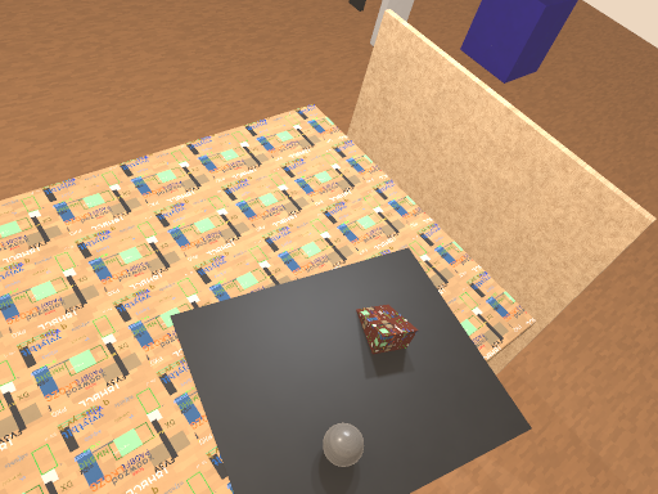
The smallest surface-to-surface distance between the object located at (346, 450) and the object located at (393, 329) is 0.166 meters.
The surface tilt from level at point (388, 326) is 34 degrees.
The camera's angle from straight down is 41 degrees.
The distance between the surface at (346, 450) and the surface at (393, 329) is 0.247 meters.
